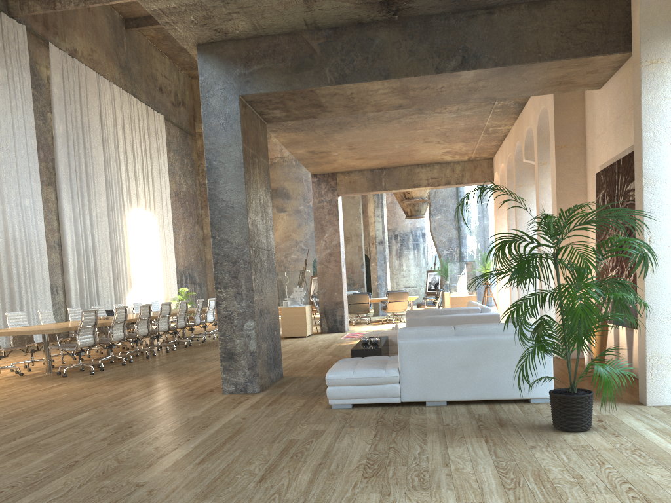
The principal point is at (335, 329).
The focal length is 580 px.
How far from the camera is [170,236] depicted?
79.5 ft

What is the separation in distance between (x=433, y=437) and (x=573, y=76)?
4.49 m

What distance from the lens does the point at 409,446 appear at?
403 centimetres

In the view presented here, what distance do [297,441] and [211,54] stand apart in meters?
4.41

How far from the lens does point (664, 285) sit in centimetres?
470

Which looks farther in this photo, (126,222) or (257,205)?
(126,222)

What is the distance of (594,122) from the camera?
23.0 ft

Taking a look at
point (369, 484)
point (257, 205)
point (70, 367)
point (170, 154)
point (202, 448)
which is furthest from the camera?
point (170, 154)

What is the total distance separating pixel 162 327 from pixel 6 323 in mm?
5400

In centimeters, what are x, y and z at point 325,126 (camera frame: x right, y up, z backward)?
(-17, 344, -978)

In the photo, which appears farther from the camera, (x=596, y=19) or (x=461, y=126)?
(x=461, y=126)

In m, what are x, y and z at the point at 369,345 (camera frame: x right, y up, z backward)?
(0.44, -0.21, -7.31)

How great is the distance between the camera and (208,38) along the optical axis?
612 cm

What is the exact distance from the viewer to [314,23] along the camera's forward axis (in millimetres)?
5919

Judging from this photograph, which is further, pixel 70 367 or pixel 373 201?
pixel 373 201

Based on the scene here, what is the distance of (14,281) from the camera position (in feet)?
48.0

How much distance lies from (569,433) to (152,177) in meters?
21.8

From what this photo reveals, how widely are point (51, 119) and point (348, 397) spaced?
1581 centimetres

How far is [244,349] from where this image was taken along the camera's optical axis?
21.2 feet

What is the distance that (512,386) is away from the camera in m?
5.15

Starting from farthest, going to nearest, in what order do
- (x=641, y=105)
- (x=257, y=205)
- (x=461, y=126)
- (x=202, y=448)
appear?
1. (x=461, y=126)
2. (x=257, y=205)
3. (x=641, y=105)
4. (x=202, y=448)

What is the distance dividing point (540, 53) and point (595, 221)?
8.67ft

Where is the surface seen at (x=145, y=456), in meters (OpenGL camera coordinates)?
(-1.38, -0.92, -4.18)
